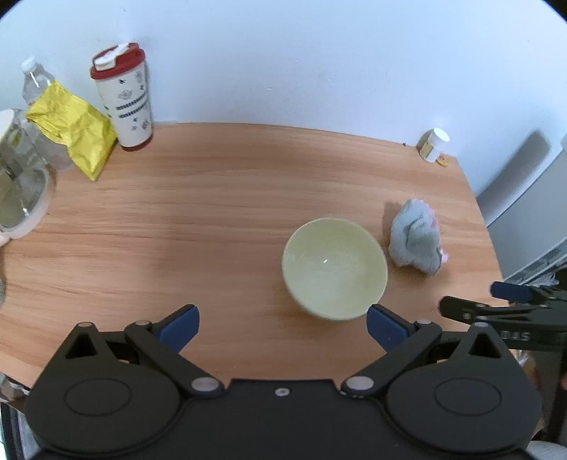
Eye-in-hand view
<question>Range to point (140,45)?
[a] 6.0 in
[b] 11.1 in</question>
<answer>[b]</answer>
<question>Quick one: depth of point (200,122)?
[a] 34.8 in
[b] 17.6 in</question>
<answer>[b]</answer>
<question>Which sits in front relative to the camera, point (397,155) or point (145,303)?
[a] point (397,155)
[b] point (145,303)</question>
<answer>[b]</answer>
